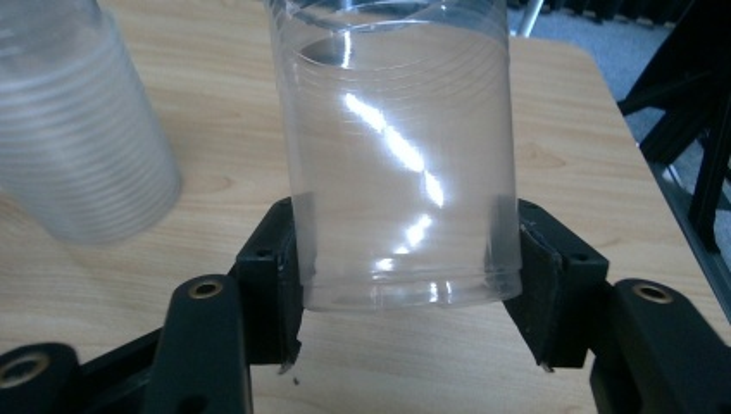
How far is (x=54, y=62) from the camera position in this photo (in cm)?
12.8

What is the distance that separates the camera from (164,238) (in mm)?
197

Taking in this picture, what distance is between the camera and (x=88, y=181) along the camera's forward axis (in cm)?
16.1

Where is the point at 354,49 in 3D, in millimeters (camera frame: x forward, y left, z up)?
(75, 2, 32)

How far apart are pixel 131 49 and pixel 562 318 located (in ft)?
1.199

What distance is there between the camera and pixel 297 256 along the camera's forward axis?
81mm

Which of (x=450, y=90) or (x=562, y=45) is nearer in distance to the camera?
(x=450, y=90)

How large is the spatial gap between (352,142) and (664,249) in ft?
0.763

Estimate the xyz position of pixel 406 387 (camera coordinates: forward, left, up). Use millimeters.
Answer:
(159, -18, -77)

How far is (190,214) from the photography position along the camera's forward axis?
0.208 meters

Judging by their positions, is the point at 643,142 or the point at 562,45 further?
the point at 643,142

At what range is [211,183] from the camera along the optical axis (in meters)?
0.223

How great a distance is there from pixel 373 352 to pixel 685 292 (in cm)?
17.4

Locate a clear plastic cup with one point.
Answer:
(397, 147)

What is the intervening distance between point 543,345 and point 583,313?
0.034 feet

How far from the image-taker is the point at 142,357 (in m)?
0.065

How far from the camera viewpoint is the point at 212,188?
0.725 ft

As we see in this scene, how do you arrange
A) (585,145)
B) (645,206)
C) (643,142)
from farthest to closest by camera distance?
(643,142)
(585,145)
(645,206)
